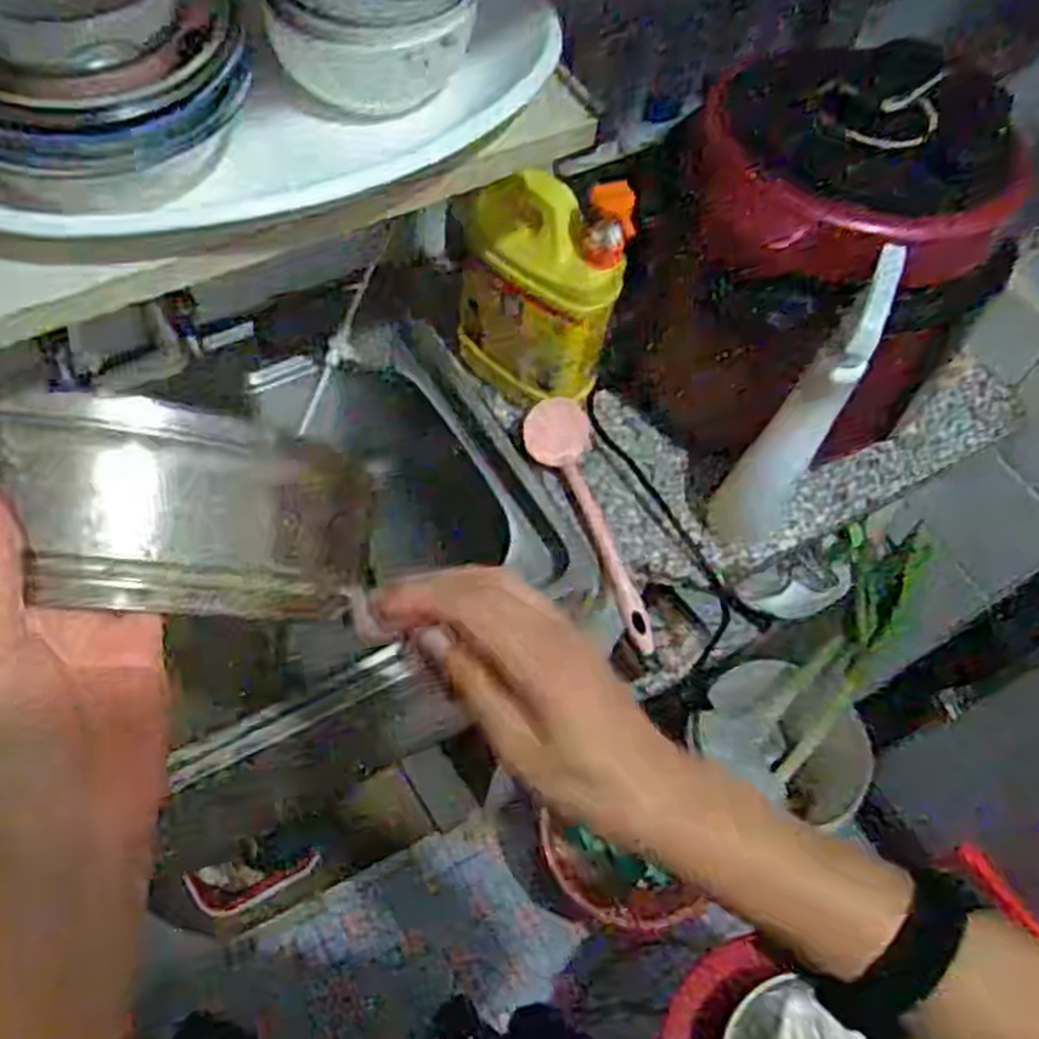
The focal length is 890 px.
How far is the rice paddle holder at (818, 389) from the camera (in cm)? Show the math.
Endpoints: (907, 252), (711, 534)
Physical size ~ 26.8 cm
Apparent size = sqrt((907 - 711)**2 + (534 - 252)**2) = 343 px
Depth = focal length * physical size / apparent size = 890 * 26.8 / 343 = 69.5 cm
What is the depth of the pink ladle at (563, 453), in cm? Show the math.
Endpoints: (563, 398), (641, 656)
Physical size ~ 24.5 cm
Apparent size = sqrt((641 - 563)**2 + (656 - 398)**2) = 270 px
Depth = focal length * physical size / apparent size = 890 * 24.5 / 270 = 80.8 cm
